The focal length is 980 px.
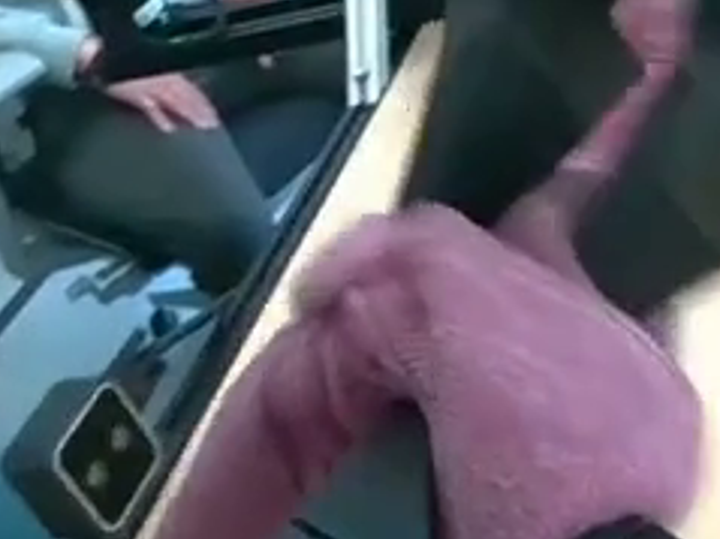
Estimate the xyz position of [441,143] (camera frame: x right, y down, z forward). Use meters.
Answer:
(0.015, -0.023, 0.182)

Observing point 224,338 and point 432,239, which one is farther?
point 224,338

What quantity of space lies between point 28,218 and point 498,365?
4.793ft

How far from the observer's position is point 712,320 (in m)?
0.365

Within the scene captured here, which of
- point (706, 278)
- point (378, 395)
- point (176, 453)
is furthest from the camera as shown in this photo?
point (176, 453)

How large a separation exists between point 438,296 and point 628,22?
120 millimetres

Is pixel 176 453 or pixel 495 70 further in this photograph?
pixel 176 453

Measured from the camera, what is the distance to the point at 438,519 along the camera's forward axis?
81mm

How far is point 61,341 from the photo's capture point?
2024mm

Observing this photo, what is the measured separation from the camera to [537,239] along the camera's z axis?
15.9 centimetres

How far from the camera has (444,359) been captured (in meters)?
0.095

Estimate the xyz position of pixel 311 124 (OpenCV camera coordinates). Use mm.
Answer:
(-71, -213, 1443)

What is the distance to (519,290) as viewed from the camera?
0.334 feet

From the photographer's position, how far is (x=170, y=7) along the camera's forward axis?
792mm

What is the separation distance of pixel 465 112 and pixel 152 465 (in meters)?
0.246

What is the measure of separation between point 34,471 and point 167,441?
0.071 m

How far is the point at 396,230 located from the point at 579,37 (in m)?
0.099

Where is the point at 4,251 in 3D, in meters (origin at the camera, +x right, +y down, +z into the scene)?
(-0.540, -0.027, 1.477)

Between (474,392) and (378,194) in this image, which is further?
(378,194)

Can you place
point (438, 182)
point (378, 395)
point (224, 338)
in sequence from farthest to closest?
point (224, 338) > point (438, 182) > point (378, 395)

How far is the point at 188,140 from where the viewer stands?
129.0 centimetres

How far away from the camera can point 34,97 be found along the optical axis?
1378 mm

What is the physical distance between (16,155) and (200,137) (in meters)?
0.318
